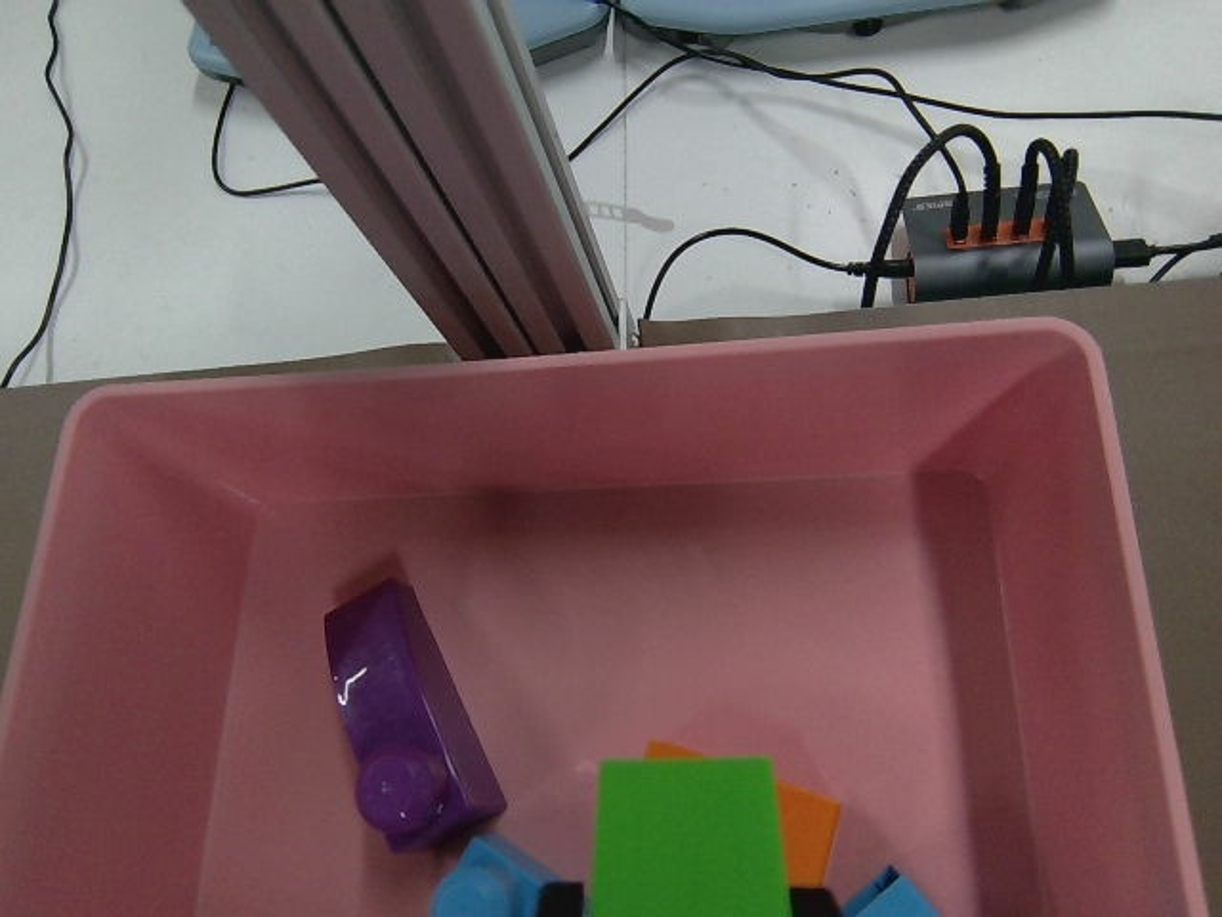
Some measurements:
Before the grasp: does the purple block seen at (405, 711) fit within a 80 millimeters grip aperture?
yes
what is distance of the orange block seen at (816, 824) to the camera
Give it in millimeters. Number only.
271
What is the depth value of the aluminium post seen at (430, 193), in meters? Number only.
0.249
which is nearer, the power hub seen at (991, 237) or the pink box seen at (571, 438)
pink box
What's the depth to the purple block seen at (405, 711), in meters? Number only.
0.303
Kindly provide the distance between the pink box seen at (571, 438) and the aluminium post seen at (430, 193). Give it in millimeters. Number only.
103
